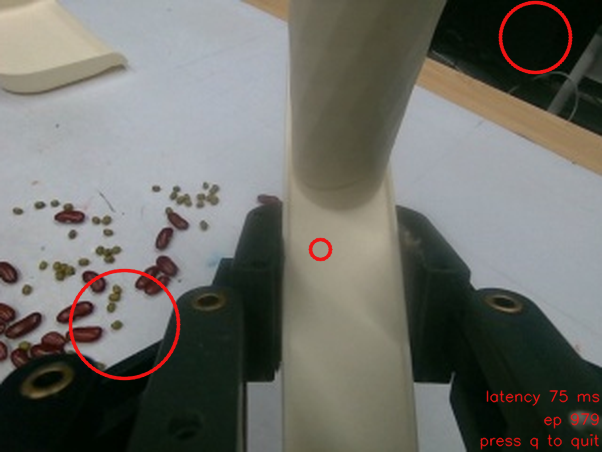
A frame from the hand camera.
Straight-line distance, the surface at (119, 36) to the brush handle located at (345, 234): 415 mm.
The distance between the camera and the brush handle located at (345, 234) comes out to 96 mm.
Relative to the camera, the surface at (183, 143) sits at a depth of 307 mm.
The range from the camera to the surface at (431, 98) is 377 mm.
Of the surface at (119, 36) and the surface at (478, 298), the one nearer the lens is the surface at (478, 298).
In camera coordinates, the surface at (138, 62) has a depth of 378 mm.
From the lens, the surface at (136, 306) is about 217 mm away.
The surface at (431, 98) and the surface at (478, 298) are 341 mm apart.
